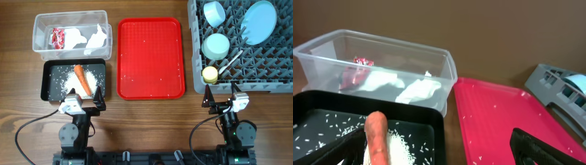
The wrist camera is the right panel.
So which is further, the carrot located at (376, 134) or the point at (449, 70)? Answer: the point at (449, 70)
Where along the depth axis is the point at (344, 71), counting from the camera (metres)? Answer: 0.277 metres
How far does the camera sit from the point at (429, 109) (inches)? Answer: 12.2 inches
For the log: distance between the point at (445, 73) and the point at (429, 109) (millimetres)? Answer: 165 millimetres
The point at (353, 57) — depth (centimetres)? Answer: 44.6 centimetres
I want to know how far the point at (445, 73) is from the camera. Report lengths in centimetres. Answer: 44.6 centimetres
